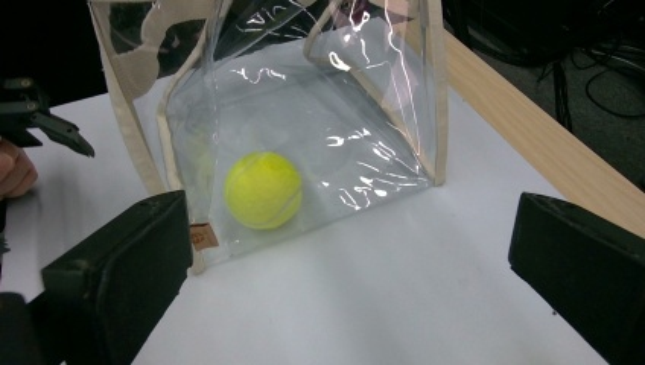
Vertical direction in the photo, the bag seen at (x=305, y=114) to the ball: down.
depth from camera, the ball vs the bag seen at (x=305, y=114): closer
